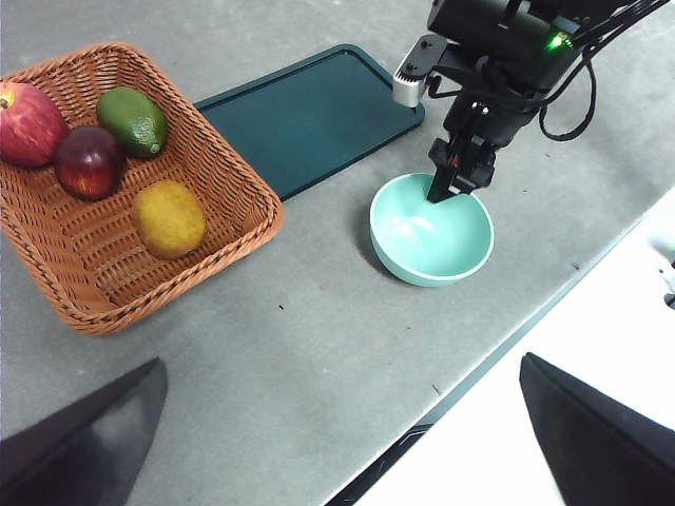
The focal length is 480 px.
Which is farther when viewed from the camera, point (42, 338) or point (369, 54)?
point (369, 54)

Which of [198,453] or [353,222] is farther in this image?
[353,222]

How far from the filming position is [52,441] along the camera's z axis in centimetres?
8.3

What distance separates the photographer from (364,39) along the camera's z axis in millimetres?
670

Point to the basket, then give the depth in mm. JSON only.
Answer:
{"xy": [64, 285], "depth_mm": 370}

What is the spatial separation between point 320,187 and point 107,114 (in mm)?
219

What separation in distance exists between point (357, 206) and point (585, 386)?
0.428m

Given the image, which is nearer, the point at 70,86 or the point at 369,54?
the point at 70,86

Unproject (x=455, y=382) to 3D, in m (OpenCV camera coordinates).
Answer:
(0.099, 0.117, 0.435)

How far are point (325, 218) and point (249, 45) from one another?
28.4 cm

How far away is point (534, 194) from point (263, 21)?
42.7cm

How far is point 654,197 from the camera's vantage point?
1.952 feet

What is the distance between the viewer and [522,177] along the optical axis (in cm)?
57.9

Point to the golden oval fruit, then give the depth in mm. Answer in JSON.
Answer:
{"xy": [169, 218], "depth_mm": 412}

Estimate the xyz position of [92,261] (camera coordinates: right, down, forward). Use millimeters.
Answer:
(-227, 8, 431)

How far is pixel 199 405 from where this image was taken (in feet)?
1.287

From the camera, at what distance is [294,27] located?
661 mm

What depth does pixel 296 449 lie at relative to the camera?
38.6 cm

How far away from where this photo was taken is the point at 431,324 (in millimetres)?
461
